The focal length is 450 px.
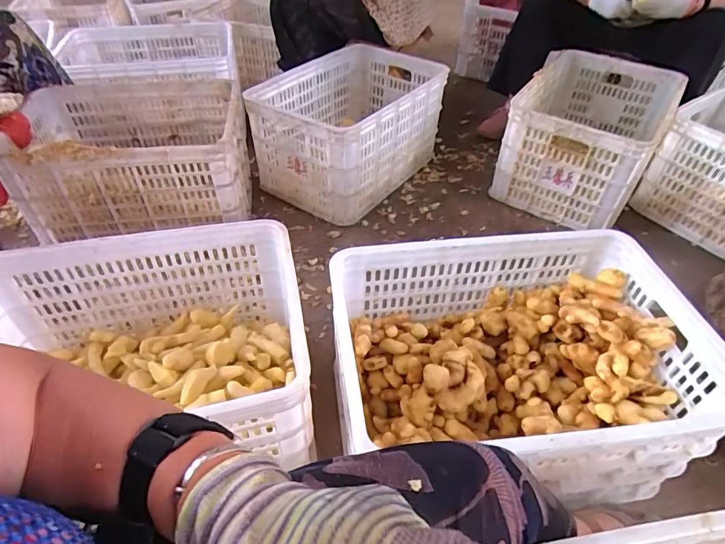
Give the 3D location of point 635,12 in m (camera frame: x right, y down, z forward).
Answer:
(0.767, -0.731, 1.265)

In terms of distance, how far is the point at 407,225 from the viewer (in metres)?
1.233

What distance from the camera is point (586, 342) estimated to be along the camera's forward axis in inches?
30.80

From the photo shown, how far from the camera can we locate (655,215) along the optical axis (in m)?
1.268

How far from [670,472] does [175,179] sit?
103.6 centimetres

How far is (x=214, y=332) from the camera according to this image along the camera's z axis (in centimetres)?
84.9

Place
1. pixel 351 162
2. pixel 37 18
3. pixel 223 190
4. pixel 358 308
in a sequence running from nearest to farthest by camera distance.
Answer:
pixel 358 308
pixel 223 190
pixel 351 162
pixel 37 18

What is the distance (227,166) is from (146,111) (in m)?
0.386

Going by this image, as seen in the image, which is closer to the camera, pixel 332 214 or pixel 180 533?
pixel 180 533

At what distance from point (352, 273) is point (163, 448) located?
0.522 m

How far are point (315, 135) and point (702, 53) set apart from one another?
3.649ft

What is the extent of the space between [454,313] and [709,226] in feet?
2.584

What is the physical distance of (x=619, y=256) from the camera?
0.793m

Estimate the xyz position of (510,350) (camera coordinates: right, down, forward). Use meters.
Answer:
(0.266, 0.140, 0.819)

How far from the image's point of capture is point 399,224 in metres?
1.233

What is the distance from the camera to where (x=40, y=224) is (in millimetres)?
1012

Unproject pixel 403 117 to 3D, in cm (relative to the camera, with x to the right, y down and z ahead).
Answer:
(10.9, -41.5, 120.3)

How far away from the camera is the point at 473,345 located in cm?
78.2

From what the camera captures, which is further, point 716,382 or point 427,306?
point 427,306

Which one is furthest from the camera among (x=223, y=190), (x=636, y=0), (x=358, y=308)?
(x=636, y=0)

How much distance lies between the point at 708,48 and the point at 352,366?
53.13 inches

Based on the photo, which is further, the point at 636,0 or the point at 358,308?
the point at 636,0

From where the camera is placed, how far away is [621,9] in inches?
50.89
